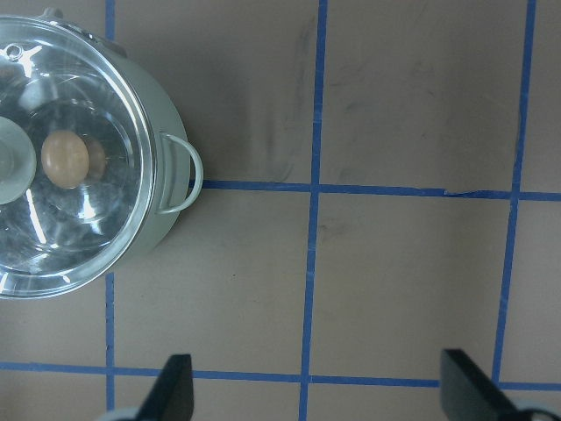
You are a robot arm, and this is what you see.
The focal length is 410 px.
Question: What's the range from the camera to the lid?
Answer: 40.1 centimetres

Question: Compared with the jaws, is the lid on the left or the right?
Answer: left

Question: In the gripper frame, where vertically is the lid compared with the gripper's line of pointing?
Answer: 8.0 centimetres up

